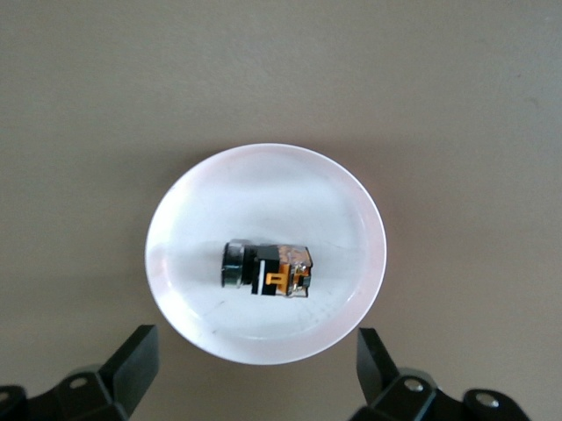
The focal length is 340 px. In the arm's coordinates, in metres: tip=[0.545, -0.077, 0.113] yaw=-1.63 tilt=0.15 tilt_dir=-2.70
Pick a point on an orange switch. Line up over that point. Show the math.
Orange switch: at (266, 268)
Where the gripper would land: (258, 268)
Error right in the picture ≈ 0.006 m
Error up in the picture ≈ -0.001 m
Picture right, in the arm's axes = (cos(yaw), sin(yaw)) = (cos(-1.63), sin(-1.63)) = (-0.059, -0.998)
Picture up, in the arm's axes = (-sin(yaw), cos(yaw)) = (0.998, -0.059)
Move = error right × picture right + error up × picture up = 0.006 × (-0.059, -0.998) + (-0.001) × (0.998, -0.059) = (-0.001, -0.006) m
New position = tip + move = (0.545, -0.077) + (-0.001, -0.006) = (0.544, -0.083) m
Distance to move = √((-0.001)² + (-0.006)²) = 0.006 m
Lined up before moving (within 0.02 m)? 0.006 < 0.02, so yes
